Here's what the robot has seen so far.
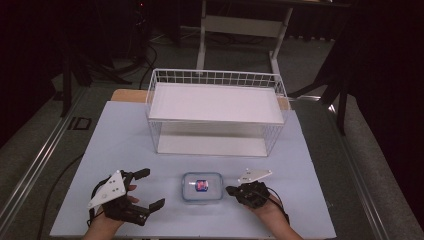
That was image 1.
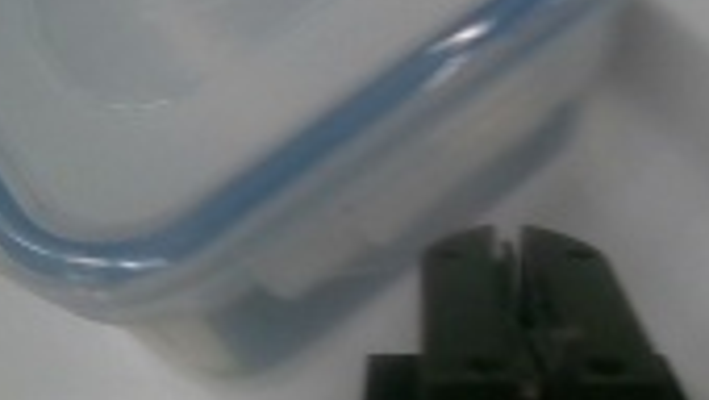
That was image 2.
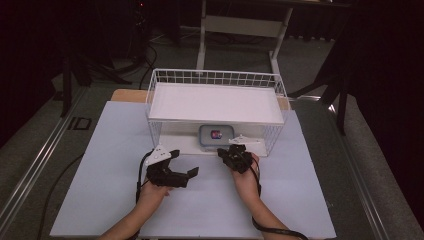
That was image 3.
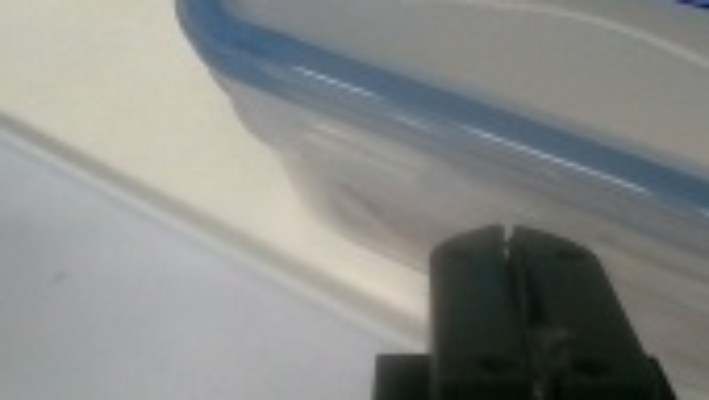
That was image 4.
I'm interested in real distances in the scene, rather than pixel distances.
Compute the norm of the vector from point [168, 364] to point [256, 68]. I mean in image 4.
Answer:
7.4cm
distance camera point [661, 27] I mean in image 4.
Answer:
10.9cm
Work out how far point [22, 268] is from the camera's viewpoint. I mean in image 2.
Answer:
9.4cm
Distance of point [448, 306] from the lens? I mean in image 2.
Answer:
8.8cm
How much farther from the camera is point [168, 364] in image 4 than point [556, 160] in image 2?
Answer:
2.5cm
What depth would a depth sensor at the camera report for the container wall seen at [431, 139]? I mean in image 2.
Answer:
10.0cm
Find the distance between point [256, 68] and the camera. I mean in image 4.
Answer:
12.2cm
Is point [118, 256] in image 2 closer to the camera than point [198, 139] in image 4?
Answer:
Yes
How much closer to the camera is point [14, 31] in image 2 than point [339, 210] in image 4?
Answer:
5.2cm
